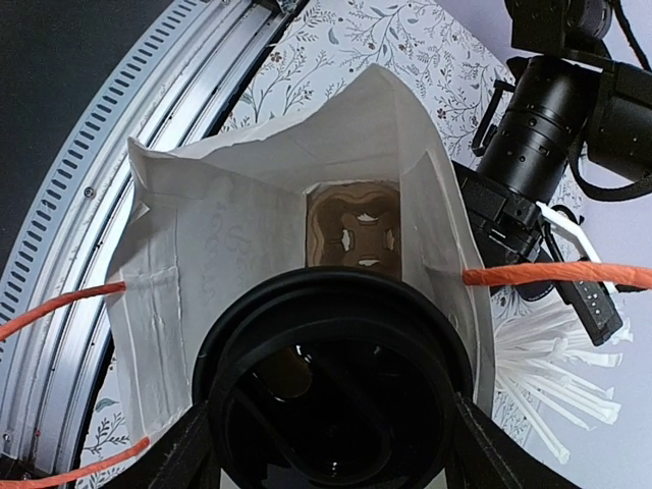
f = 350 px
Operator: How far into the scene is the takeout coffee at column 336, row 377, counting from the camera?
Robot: The estimated depth of the takeout coffee at column 336, row 377 from the camera is 8.4 centimeters.
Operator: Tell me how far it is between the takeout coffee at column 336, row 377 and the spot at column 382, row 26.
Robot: The distance separating the takeout coffee at column 336, row 377 and the spot at column 382, row 26 is roughly 50.6 centimeters.
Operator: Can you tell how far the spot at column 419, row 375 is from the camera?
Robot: Measured from the camera, the spot at column 419, row 375 is 8.2 centimeters away.
